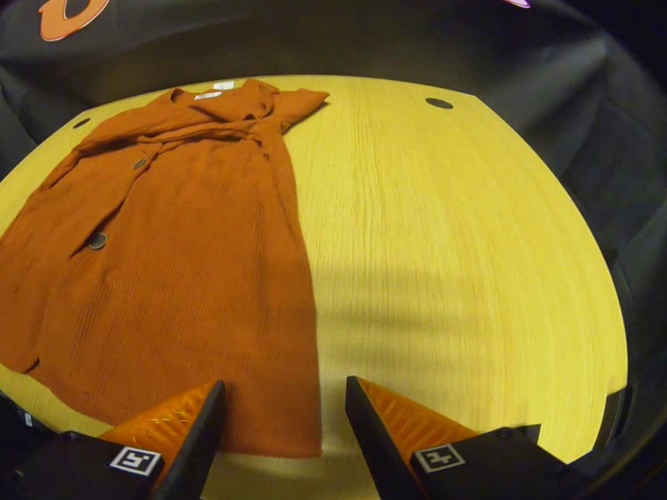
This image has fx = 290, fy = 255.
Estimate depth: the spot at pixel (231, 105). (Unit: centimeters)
35.1 cm
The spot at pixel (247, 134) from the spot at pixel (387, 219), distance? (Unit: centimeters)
21.0 cm
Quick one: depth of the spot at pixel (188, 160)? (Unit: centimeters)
28.8 cm
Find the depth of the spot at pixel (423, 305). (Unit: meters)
0.194 m
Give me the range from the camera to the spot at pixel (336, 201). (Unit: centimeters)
26.0 cm
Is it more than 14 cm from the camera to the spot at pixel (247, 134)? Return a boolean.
true
